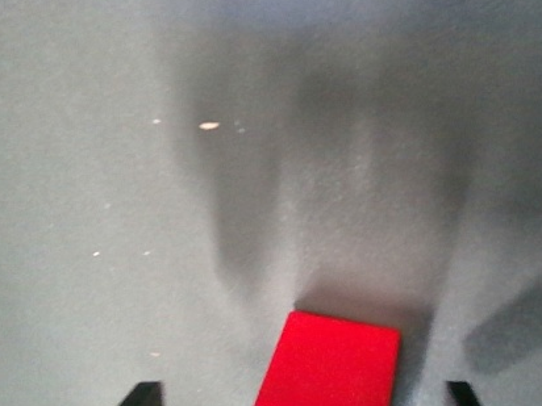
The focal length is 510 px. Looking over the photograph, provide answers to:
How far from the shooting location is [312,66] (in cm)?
10.8

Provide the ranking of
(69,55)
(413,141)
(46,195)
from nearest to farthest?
1. (413,141)
2. (69,55)
3. (46,195)

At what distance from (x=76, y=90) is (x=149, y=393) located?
8.4cm

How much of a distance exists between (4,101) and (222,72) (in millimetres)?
71

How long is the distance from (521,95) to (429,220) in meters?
0.036

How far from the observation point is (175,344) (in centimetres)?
19.2

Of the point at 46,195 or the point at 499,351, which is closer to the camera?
the point at 499,351

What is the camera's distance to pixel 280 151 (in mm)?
124

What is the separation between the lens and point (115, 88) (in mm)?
132

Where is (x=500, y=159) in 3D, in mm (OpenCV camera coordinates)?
(48, -9, 103)

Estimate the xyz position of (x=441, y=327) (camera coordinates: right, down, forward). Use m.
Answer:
(0.048, 0.035, 0.137)

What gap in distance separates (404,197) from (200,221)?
0.060 metres

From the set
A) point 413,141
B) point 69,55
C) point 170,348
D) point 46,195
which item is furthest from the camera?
point 170,348

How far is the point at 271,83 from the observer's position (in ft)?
0.374

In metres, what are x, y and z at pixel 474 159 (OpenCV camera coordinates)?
(0.044, -0.009, 0.105)

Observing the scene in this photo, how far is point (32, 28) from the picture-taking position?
0.131 meters

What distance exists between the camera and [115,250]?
0.563 feet

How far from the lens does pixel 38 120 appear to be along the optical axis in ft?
0.489

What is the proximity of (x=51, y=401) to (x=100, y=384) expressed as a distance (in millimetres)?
51

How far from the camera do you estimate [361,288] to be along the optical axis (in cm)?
14.0

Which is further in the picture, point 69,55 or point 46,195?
point 46,195

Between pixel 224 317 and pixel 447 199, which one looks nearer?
pixel 447 199

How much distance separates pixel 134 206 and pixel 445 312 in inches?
3.71
